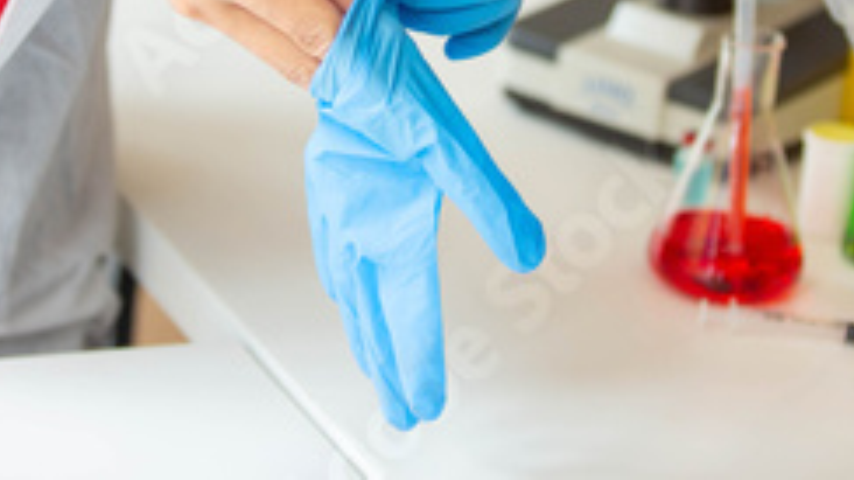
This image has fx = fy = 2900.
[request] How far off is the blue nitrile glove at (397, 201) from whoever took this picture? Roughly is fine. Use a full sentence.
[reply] The blue nitrile glove at (397, 201) sits 1.2 meters from the camera.
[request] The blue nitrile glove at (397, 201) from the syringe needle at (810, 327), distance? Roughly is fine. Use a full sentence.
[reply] Measured in 3D, the distance from the blue nitrile glove at (397, 201) to the syringe needle at (810, 327) is 0.3 meters.
